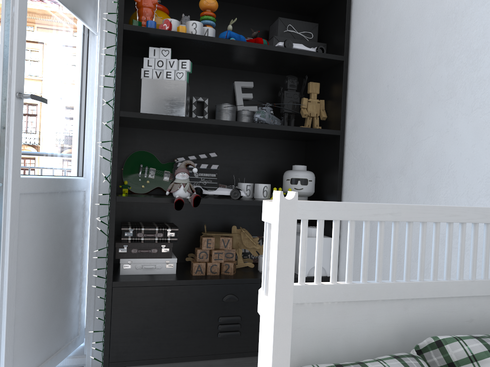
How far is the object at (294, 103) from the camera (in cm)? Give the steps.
Endpoints: (295, 76), (283, 124)
Actual size ≈ 22.2 cm
Apparent size = sqrt((295 - 283)^2 + (124 - 76)^2) = 49 px
Focal length ≈ 420 px
Depth = focal length * actual size / apparent size = 420 * 22.2 / 49 = 190.3 cm
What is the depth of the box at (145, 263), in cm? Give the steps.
Endpoints: (120, 264), (176, 263)
Actual size ≈ 22.8 cm
Apparent size = sqrt((176 - 120)^2 + (264 - 263)^2) = 56 px
Depth = focal length * actual size / apparent size = 420 * 22.8 / 56 = 171.0 cm
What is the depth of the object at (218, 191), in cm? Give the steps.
Endpoints: (195, 192), (244, 193)
Actual size ≈ 19.8 cm
Apparent size = sqrt((244 - 195)^2 + (193 - 192)^2) = 49 px
Depth = focal length * actual size / apparent size = 420 * 19.8 / 49 = 169.7 cm
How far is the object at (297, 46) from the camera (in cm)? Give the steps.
Endpoints: (275, 44), (325, 49)
Actual size ≈ 20.8 cm
Apparent size = sqrt((325 - 275)^2 + (49 - 44)^2) = 50 px
Depth = focal length * actual size / apparent size = 420 * 20.8 / 50 = 174.7 cm
